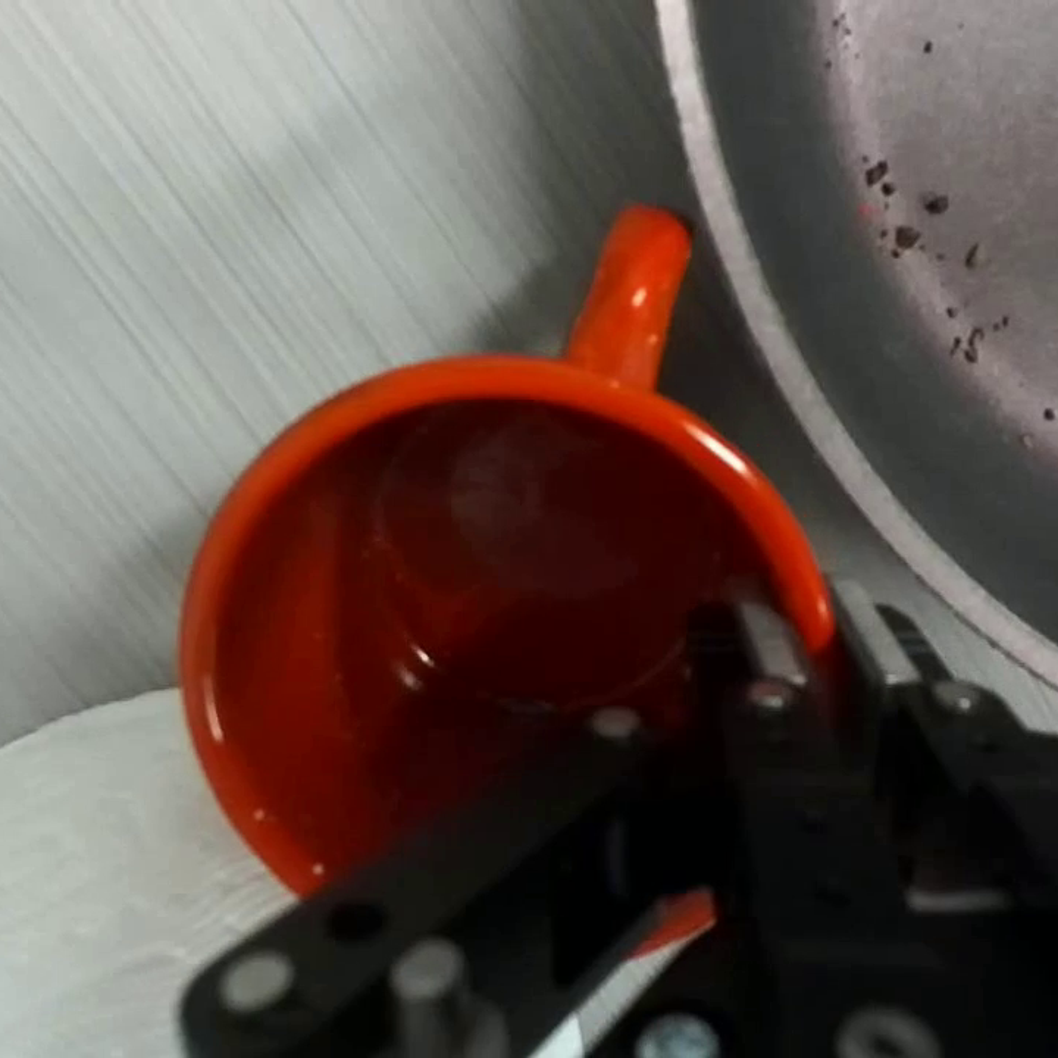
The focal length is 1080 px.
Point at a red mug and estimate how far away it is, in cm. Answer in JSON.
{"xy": [478, 534], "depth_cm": 19.3}
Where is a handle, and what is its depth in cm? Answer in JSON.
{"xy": [614, 347], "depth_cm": 15.4}
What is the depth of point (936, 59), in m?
0.199
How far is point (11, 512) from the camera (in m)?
0.213
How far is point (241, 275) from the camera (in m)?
0.203
